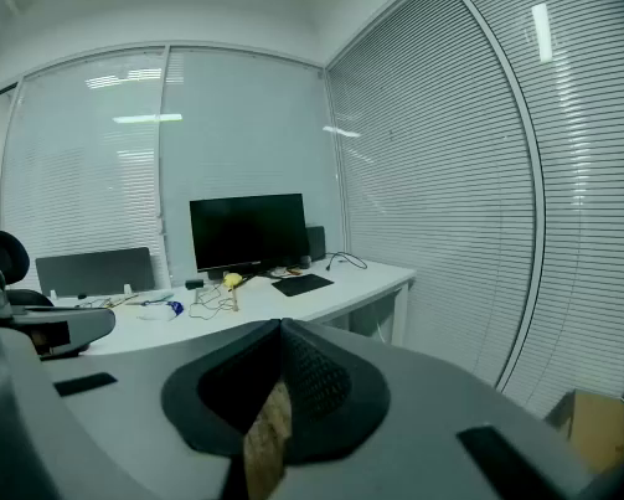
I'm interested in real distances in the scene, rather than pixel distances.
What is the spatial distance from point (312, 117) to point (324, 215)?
761mm

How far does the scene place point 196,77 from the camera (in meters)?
0.749

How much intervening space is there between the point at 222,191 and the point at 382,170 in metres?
0.982

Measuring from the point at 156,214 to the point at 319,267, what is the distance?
99.9 centimetres

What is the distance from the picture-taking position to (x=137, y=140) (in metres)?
0.653

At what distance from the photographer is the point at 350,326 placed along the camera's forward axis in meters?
1.543

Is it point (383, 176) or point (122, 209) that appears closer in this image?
point (122, 209)

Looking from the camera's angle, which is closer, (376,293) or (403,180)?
(376,293)

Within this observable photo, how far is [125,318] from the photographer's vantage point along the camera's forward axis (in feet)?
1.644

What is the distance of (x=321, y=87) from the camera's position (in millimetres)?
1239

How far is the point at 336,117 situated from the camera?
4.222 feet

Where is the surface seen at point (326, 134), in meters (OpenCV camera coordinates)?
(0.137, -0.889, 1.299)

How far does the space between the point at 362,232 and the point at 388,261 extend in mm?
279

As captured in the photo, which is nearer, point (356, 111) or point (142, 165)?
point (142, 165)

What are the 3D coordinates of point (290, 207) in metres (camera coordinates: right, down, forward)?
(-0.114, -0.232, 1.004)

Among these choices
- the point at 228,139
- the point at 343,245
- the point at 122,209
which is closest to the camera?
the point at 122,209

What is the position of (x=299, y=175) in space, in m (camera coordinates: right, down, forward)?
(-0.077, -0.509, 1.213)

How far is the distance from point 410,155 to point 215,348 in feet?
3.845

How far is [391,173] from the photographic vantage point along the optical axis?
1.040m

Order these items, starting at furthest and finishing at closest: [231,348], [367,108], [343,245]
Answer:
[343,245] → [367,108] → [231,348]

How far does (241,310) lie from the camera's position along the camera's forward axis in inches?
25.95

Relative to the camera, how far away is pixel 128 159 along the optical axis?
648 mm

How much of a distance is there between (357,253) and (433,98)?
108.8cm
